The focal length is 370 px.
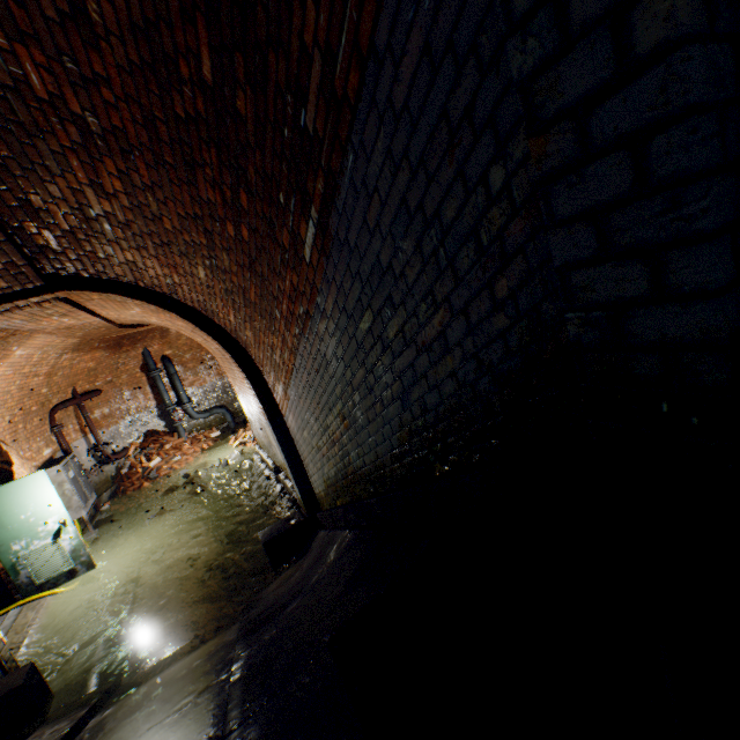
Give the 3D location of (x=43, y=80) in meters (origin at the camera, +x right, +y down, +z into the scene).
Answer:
(-2.15, -1.91, 2.43)

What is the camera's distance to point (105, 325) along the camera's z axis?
7.54 m

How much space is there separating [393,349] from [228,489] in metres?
8.32

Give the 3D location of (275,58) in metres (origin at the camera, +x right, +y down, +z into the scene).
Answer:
(-0.44, -1.47, 1.75)

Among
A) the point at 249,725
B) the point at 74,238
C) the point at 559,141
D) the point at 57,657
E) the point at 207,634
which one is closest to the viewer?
the point at 559,141

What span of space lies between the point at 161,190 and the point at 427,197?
2781mm

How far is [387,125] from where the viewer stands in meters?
1.38

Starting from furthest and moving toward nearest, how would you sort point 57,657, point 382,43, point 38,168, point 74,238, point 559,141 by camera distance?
point 57,657 > point 74,238 > point 38,168 > point 382,43 > point 559,141

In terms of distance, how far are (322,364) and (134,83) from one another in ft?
7.27

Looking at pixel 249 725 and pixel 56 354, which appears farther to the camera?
pixel 56 354

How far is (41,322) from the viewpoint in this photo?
202 inches

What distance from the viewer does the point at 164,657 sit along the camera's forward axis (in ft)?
16.3

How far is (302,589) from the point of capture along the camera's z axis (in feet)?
11.6

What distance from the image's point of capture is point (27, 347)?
265 inches

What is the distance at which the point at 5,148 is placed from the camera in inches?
111

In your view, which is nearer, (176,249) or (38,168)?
(38,168)

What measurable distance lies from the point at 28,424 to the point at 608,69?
11428 mm

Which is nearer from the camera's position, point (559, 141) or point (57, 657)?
point (559, 141)

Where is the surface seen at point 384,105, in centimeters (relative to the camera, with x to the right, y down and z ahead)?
(5, -97, 135)

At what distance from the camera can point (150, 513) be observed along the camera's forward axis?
30.0 feet

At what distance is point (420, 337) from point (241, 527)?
7115mm

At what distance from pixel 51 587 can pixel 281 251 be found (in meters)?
8.05

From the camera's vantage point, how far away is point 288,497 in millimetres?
7219
